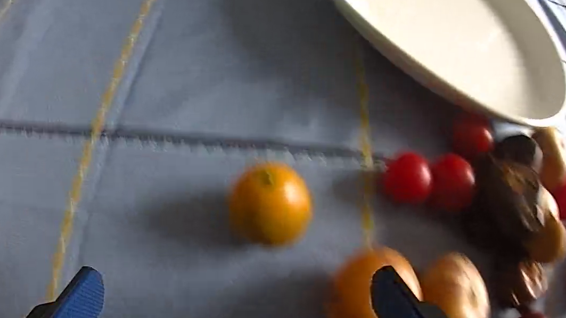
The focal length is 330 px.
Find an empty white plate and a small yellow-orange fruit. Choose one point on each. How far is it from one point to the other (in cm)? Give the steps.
Empty white plate: at (443, 10), depth: about 21.5 cm
Small yellow-orange fruit: at (270, 202), depth: about 13.1 cm
Difference across the image: about 22.9 cm
Depth difference = 21.5 - 13.1 = 8.4 cm
Total distance = sqrt(difference across the image^2 + depth difference^2) = sqrt(22.9^2 + 8.4^2) = 24.4 cm
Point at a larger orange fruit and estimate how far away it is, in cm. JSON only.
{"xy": [358, 308], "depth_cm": 11.4}
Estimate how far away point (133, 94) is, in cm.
19.0
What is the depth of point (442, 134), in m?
0.179
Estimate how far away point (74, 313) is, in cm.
8.7
